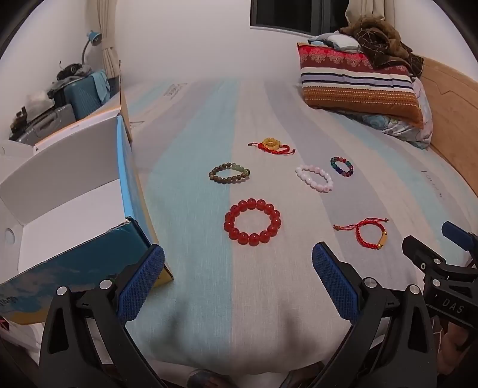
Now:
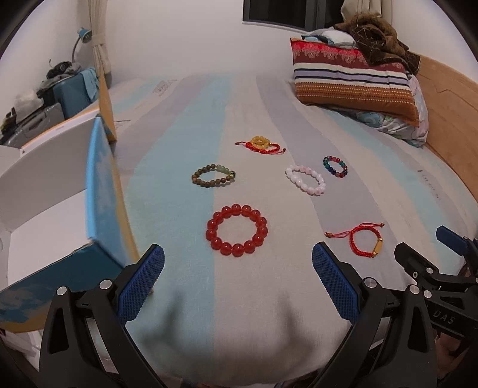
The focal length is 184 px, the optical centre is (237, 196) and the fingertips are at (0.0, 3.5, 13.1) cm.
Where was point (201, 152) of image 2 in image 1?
[215, 152]
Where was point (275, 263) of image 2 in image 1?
[288, 252]
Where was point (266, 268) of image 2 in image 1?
[280, 256]
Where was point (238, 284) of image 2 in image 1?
[254, 271]
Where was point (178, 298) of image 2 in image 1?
[197, 287]
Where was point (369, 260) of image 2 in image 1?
[374, 252]
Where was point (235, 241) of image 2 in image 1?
[251, 231]
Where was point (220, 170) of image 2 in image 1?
[235, 168]
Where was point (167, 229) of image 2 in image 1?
[186, 221]
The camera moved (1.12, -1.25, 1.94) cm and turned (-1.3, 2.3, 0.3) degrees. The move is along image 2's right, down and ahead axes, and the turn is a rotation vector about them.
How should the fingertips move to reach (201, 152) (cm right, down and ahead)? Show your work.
Match in image 1: (215, 152)
Lens distortion: small
Corrected for the turn = (215, 152) rotated by (1.3, -2.3, -0.3) degrees = (207, 147)
Shift in x = 207 - 201 = 6 px, too small to triangulate
Depth by eye: about 34.6 cm
Right of the camera: about -7.1 cm
Down from the camera: about -8.4 cm
Offset = (right, down, depth) - fingertips = (-7.1, -8.4, 34.6) - (0.0, 3.5, 13.1) = (-7.1, -11.9, 21.5) cm
If I closed now, would that point be between the fingertips? no
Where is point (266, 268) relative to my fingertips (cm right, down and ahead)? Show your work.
Match in image 1: (280, 256)
Lens distortion: too large to triangulate
Depth by eye: about 19.0 cm
Right of the camera: about 3.1 cm
Down from the camera: about 8.0 cm
Offset = (right, down, depth) - fingertips = (3.1, 8.0, 19.0) - (0.0, 3.5, 13.1) = (3.1, 4.5, 5.9) cm
If I closed now, would that point be between the fingertips? no
